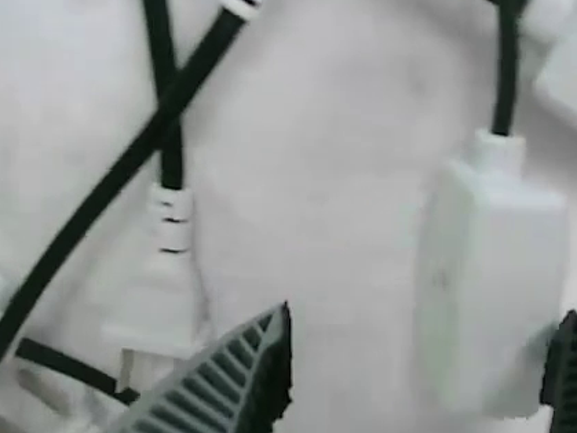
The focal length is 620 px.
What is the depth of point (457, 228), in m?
0.119
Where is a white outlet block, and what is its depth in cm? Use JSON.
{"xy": [490, 286], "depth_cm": 11.6}
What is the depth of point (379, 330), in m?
0.143
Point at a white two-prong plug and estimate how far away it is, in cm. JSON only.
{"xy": [157, 313], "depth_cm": 13.8}
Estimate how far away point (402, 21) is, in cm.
11.2
